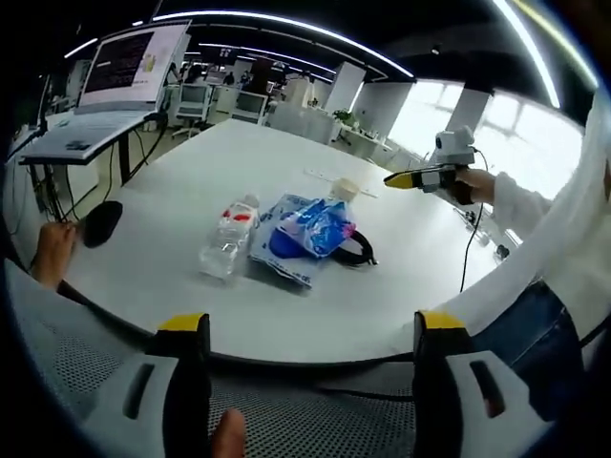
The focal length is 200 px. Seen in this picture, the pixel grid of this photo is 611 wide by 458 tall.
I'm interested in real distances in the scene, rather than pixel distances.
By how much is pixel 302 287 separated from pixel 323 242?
0.094 metres

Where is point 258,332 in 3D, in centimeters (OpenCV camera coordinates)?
(-6.5, 12.7, 21.2)

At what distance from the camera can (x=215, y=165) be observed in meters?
0.495

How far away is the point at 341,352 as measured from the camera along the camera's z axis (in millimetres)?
225

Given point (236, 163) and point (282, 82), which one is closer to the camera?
point (236, 163)

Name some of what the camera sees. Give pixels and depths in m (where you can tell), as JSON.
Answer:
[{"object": "coiled black cable", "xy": [359, 251]}, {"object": "grey mesh chair", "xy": [76, 353]}, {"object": "white table", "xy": [191, 181], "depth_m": 0.398}, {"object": "stand", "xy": [124, 156]}, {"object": "clear water bottle", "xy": [229, 239]}, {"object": "crumpled blue plastic bag", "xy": [307, 232], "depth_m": 0.333}]

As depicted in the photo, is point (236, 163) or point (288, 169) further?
point (288, 169)

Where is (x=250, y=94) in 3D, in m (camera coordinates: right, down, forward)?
(-0.799, -1.716, 2.124)

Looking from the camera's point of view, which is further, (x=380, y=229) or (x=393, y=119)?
(x=393, y=119)

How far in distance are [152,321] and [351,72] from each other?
6.598 m

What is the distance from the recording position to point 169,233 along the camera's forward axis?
10.54 inches

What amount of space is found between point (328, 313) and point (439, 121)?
3.995 m

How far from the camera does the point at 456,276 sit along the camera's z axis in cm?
50.4

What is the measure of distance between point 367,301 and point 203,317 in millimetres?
282

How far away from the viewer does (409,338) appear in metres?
0.273

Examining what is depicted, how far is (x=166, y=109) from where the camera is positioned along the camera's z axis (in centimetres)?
233.1

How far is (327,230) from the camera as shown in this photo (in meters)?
0.374

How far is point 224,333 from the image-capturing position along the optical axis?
194mm
